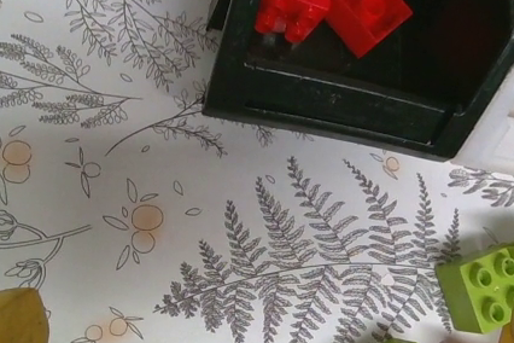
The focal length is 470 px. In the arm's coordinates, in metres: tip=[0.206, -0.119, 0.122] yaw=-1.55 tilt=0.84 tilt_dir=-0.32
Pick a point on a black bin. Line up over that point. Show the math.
Black bin: at (362, 103)
Going straight down, the gripper lands at: (181, 300)
Error right in the image ≈ 0.065 m
Error up in the image ≈ 0.079 m
Image right, in the arm's axes = (cos(yaw), sin(yaw)) = (cos(-1.55), sin(-1.55)) = (0.021, -1.000)
Image up, in the arm's axes = (-sin(yaw), cos(yaw)) = (1.000, 0.021)
Move = error right · image right + error up · image up = 0.065 · (0.021, -1.000) + 0.079 · (1.000, 0.021) = (0.080, -0.063) m
New position = tip + move = (0.206, -0.119) + (0.080, -0.063) = (0.286, -0.182) m
Length of the move = √(0.080² + (-0.063)²) = 0.102 m
Lined up before moving (within 0.02 m)? 0.102 ≥ 0.02, so no
